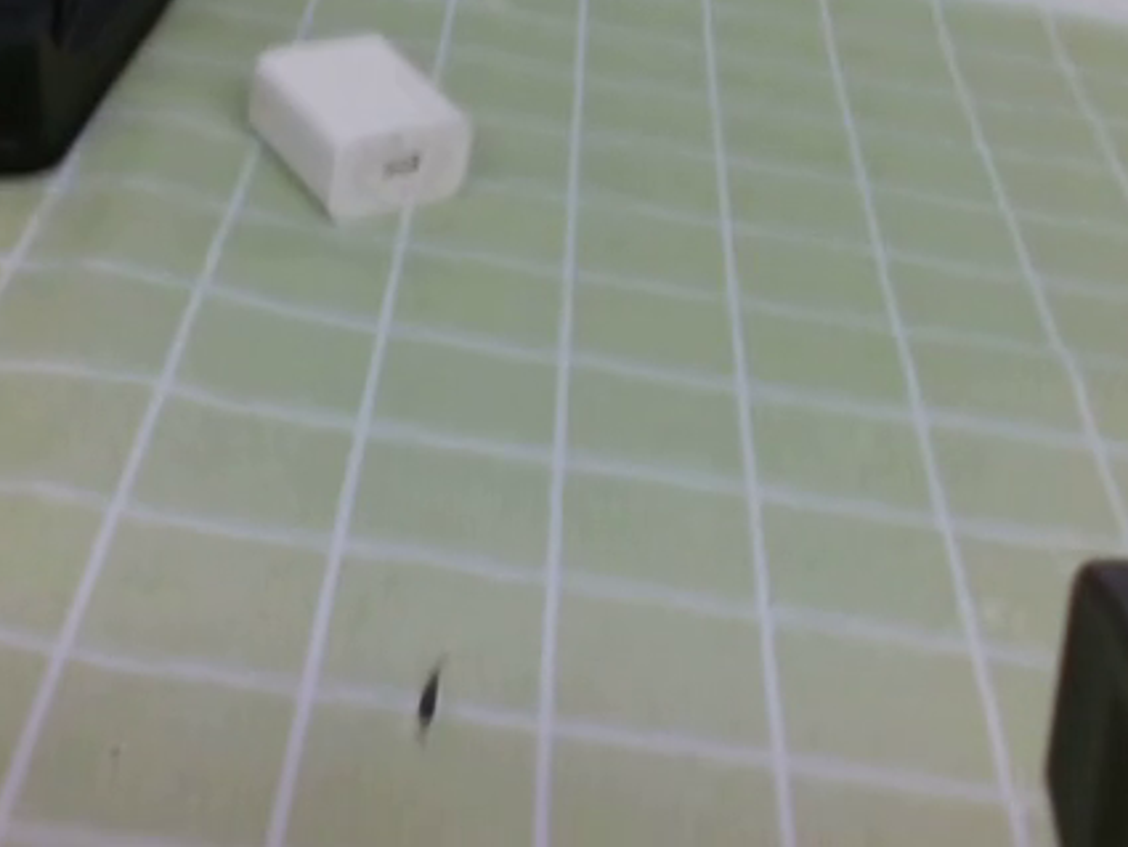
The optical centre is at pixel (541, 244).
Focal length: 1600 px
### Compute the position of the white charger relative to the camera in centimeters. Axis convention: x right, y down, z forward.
[-5.0, -3.3, 46.3]

